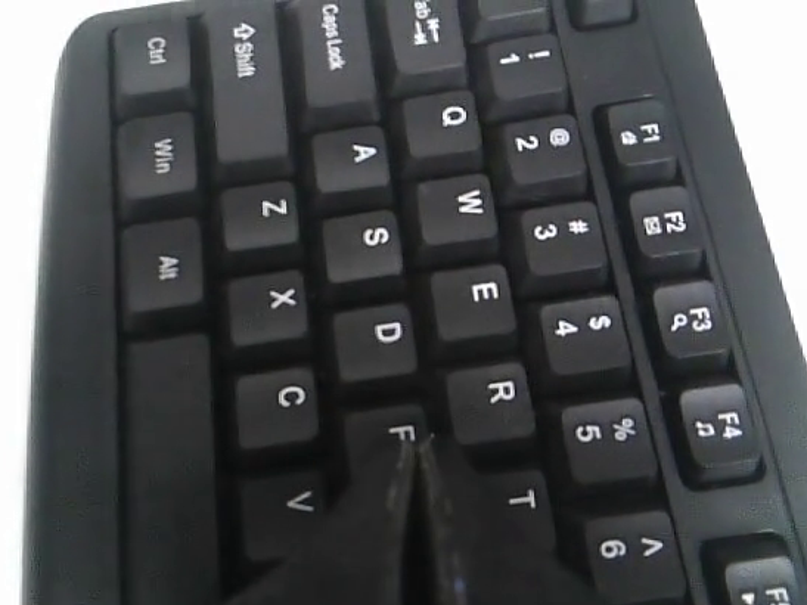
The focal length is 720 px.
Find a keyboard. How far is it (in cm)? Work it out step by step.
Position in the image: (345, 225)
Opposite edges: (37, 354), (800, 354)
Apparent size = 800 − 37 = 763 px
Real size ≈ 14.2 cm
Distance from the camera = focal length × real size ÷ apparent size = 720 × 14.2 ÷ 763 = 13.4 cm
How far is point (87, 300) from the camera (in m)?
0.142
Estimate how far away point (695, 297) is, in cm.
13.1
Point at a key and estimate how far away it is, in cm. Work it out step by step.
Position in the image: (157, 155)
Opposite edges: (116, 171), (197, 163)
Apparent size = √((197 − 116)² + (171 − 163)²) = 81 px
Real size ≈ 1.7 cm
Distance from the camera = focal length × real size ÷ apparent size = 720 × 1.7 ÷ 81 = 15.1 cm
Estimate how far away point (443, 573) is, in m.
0.075
